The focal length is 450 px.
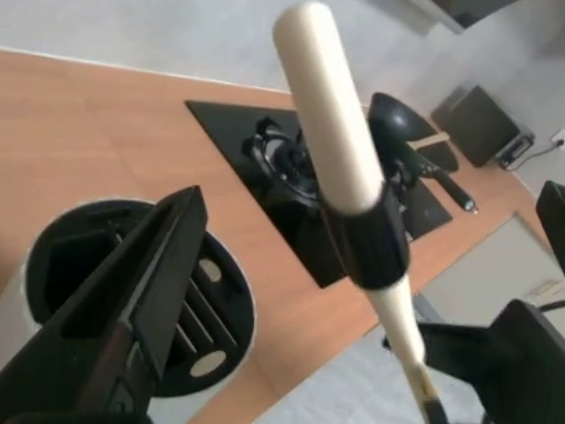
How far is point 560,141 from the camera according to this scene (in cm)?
162.0

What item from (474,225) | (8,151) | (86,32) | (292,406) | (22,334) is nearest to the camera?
(22,334)

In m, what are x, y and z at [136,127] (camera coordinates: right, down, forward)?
(-0.213, -0.125, 0.692)

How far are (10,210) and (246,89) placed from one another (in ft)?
2.050

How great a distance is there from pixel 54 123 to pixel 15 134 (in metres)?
0.057

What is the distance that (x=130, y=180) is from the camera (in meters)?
0.616

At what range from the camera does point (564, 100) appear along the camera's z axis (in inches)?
63.27

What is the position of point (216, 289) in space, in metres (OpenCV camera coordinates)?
(-0.043, 0.052, 0.305)

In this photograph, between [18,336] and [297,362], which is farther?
[297,362]

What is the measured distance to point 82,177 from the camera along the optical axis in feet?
1.856

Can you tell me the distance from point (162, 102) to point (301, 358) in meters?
0.476

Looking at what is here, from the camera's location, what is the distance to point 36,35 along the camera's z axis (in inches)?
26.81

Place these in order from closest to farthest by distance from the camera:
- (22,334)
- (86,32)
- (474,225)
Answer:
(22,334), (86,32), (474,225)

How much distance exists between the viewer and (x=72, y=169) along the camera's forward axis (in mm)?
565

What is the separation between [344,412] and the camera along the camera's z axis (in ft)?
5.358

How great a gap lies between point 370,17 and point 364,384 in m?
1.351

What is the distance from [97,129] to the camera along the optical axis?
64.1 cm

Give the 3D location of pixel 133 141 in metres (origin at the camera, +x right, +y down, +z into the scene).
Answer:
(-0.209, -0.100, 0.667)

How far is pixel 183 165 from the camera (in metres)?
0.704

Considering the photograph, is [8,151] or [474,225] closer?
[8,151]

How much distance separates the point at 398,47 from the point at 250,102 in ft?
1.553

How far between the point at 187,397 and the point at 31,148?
16.43 inches
